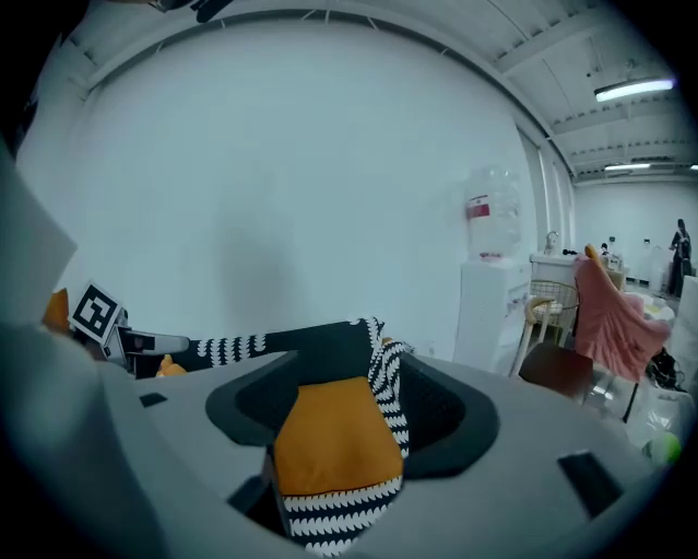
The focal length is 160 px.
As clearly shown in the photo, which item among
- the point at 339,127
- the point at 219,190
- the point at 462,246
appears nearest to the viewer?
the point at 219,190

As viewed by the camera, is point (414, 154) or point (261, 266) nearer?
point (261, 266)

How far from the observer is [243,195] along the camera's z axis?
52.7 centimetres

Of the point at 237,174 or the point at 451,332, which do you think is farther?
the point at 451,332

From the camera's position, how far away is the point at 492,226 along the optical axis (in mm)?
628

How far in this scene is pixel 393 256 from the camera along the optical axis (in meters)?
0.709

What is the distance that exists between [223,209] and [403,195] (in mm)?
757

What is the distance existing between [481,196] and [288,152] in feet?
2.973

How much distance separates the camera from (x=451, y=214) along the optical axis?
0.760 meters

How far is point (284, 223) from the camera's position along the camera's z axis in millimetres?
583

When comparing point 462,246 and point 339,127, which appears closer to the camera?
point 339,127

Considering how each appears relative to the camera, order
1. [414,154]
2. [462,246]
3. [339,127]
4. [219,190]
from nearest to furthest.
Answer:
[219,190] < [339,127] < [414,154] < [462,246]

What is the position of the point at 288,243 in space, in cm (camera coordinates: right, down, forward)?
(-22.8, -13.6, 59.7)

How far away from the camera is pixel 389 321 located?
748 mm

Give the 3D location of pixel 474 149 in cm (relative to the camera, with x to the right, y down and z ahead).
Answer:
(82.9, -85.5, 75.6)

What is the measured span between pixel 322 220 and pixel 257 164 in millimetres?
352

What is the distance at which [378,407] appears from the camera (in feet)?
1.447

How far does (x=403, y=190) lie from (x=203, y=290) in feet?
3.127

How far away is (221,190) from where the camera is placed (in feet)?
1.642

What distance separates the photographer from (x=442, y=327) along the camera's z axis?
84.4 centimetres

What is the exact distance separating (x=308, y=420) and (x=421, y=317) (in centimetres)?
66.4

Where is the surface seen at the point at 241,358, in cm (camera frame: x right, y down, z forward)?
(-40.9, 30.3, 53.6)

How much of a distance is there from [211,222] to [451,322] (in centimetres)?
126.6
